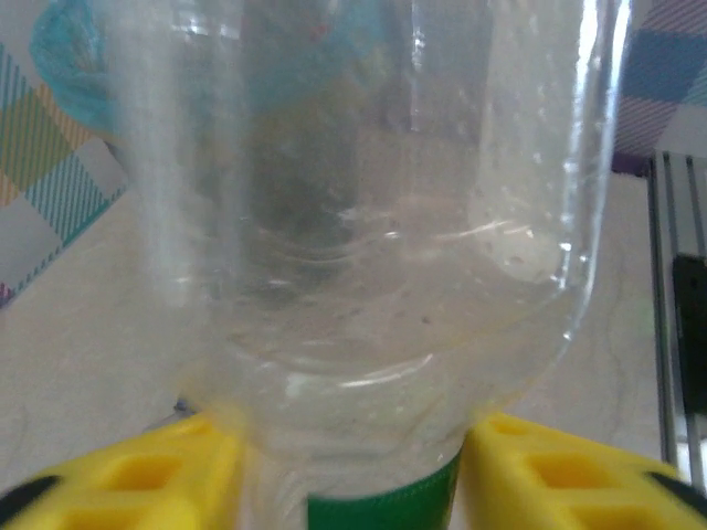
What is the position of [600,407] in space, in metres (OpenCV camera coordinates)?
(0.240, 0.135, 0.408)

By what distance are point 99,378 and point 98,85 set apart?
30.9 cm

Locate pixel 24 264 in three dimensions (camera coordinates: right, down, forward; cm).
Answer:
(-41.2, -0.3, 54.9)

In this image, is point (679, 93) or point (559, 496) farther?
point (679, 93)

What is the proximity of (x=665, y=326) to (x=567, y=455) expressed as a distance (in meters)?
0.496

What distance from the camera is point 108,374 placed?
0.453 meters

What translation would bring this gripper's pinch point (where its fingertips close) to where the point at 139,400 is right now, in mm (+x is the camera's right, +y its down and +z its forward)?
(-210, 100, 341)

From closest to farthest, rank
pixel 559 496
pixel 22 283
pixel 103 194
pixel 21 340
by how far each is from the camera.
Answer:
pixel 559 496 < pixel 21 340 < pixel 22 283 < pixel 103 194

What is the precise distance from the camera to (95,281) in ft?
1.753

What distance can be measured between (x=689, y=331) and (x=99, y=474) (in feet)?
1.804

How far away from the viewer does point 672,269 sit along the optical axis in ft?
1.655

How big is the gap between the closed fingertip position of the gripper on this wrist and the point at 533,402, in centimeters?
37.8

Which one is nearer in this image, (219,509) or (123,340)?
(219,509)

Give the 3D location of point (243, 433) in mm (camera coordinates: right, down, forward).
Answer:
(-20, 31, 81)

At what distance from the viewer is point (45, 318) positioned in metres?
0.502

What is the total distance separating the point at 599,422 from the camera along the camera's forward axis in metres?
0.400

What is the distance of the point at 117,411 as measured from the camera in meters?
0.427

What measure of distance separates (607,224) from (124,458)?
619mm

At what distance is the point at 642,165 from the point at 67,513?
0.808 meters

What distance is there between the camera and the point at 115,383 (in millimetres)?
446

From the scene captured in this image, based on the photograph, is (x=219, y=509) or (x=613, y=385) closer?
(x=219, y=509)

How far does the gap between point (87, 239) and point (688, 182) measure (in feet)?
2.729

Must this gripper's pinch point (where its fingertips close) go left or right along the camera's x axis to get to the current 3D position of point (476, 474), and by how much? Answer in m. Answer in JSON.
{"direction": "right", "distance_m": 0.023}

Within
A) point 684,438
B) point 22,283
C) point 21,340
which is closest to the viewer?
point 684,438

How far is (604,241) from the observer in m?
0.539

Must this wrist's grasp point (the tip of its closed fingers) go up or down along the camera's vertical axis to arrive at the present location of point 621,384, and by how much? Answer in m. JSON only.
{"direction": "down", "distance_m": 0.081}

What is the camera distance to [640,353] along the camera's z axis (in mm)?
441
